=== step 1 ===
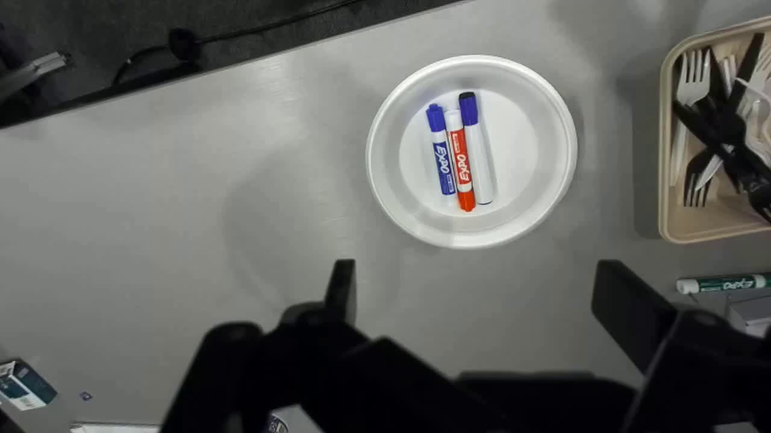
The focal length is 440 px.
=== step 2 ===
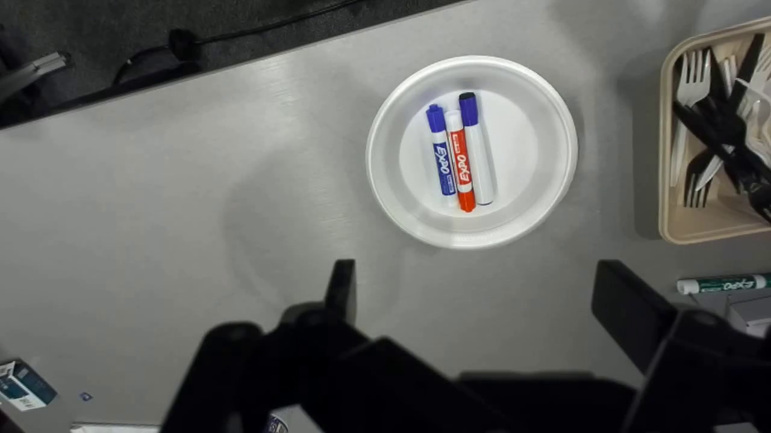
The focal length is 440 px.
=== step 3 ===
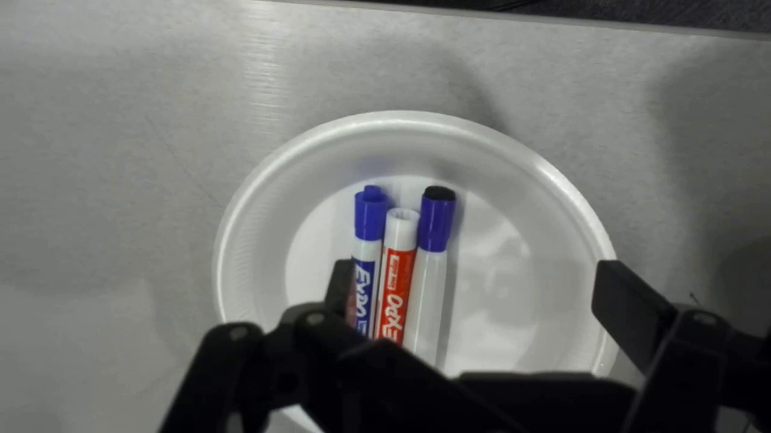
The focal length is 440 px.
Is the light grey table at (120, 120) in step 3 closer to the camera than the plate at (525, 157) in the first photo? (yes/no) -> yes
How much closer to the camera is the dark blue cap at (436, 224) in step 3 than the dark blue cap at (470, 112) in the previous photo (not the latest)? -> 9.1 inches
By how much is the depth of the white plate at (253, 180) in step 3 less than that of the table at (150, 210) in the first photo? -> 13.5 inches
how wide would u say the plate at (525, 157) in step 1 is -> 8.8 inches
